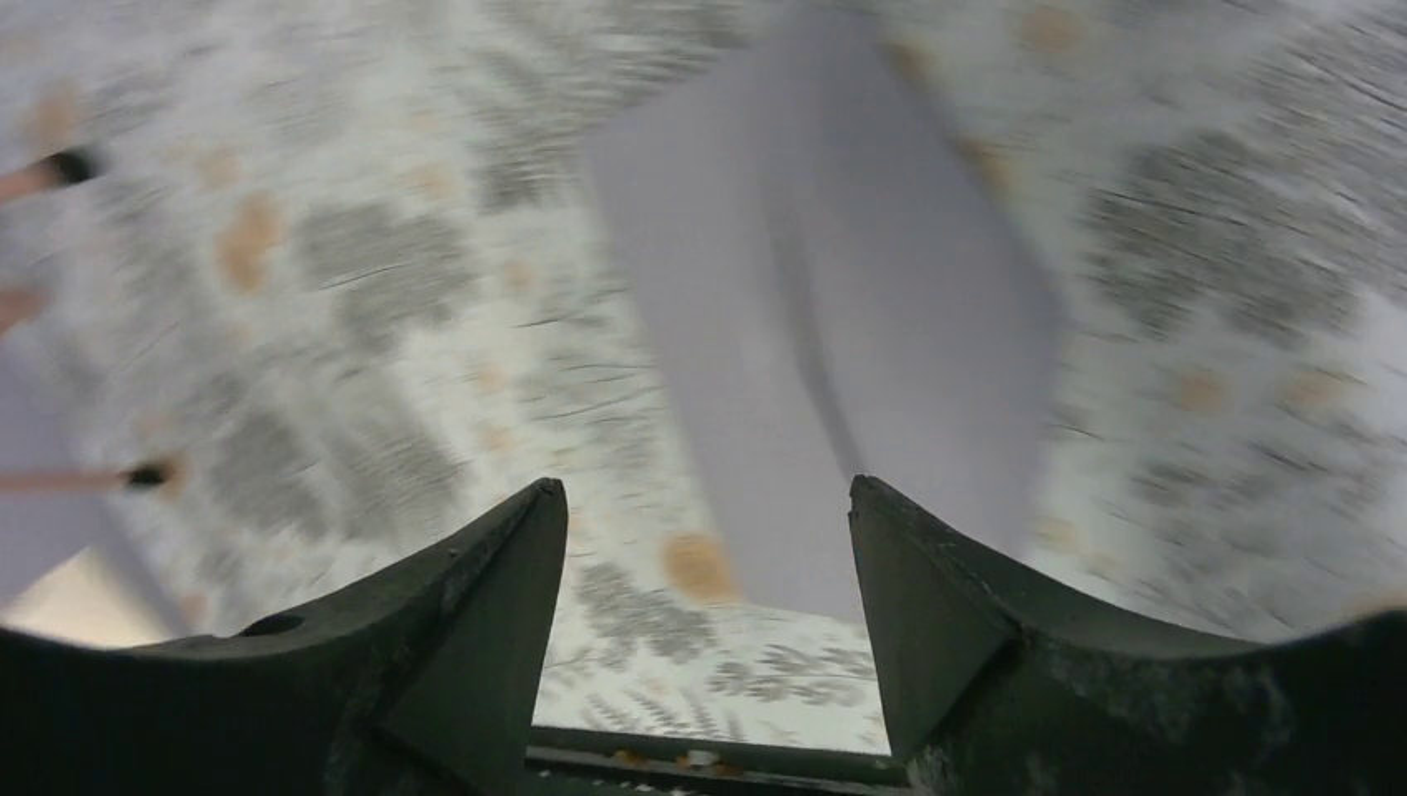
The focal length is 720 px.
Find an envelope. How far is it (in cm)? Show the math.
Location: (847, 302)
Endpoints: (664, 379), (1019, 243)
Apparent size = √((1019 − 664)² + (379 − 243)²) = 380 px
True size ≈ 14.9 cm
Distance from the camera = focal length × true size ÷ apparent size = 720 × 14.9 ÷ 380 = 28.2 cm
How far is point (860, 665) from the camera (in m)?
0.33
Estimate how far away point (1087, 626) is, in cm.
7.3
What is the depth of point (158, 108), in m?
0.40
